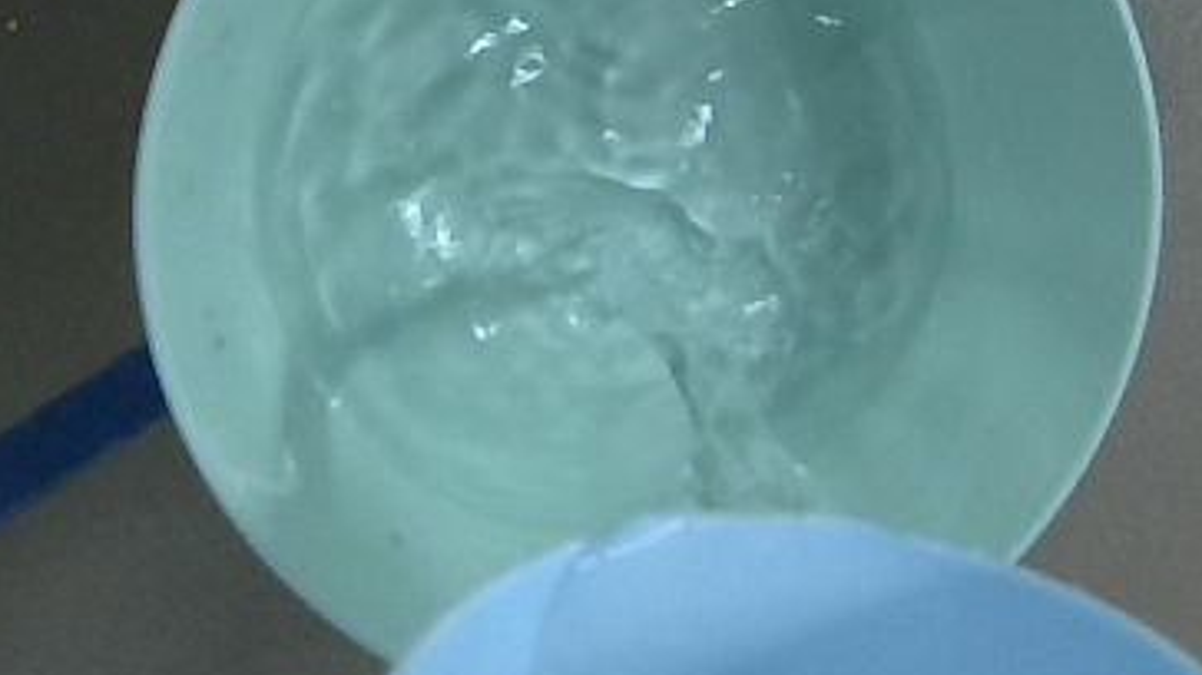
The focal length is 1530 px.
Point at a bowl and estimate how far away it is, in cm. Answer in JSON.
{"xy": [653, 117], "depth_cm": 21.5}
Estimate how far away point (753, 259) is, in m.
0.22
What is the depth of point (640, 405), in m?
0.22
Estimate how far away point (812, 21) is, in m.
0.21
